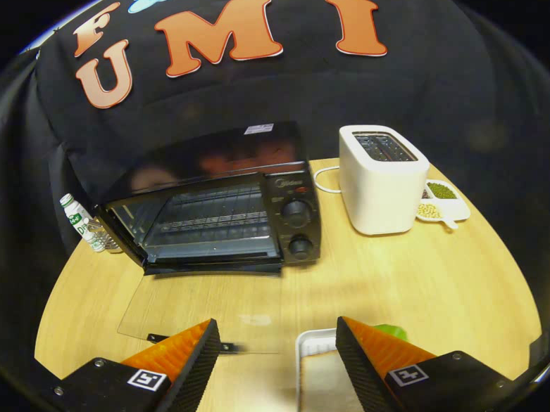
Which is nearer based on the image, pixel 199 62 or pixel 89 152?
pixel 199 62

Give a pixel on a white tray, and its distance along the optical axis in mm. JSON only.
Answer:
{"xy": [310, 341], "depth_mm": 226}

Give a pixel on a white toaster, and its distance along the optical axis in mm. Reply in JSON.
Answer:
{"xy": [381, 178], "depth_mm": 316}

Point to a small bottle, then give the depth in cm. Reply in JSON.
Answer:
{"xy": [82, 222], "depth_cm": 41.4}

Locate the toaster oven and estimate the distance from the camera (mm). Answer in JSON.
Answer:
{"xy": [222, 213], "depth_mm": 444}

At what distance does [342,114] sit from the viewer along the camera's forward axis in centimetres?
62.9

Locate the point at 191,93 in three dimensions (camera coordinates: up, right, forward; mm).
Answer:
(400, -248, 594)

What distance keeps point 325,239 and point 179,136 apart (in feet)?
1.981

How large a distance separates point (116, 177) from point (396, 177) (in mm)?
995

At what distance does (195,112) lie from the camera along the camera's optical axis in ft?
2.093

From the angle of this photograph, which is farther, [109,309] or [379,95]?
[379,95]

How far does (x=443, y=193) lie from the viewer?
44.4 cm

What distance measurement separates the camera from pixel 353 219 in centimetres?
40.2

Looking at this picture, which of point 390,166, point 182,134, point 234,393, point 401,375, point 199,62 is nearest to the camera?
point 401,375

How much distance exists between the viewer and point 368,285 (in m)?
0.310

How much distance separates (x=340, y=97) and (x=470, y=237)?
0.543 metres

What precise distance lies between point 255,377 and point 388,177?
37.0 centimetres

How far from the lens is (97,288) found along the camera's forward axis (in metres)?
0.376

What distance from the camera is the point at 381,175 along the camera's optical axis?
1.023ft

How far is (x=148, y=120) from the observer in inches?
25.57

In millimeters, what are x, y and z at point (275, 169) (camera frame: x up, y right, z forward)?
(47, 0, 258)

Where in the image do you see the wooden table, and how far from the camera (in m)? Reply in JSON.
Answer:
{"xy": [436, 284], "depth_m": 0.278}
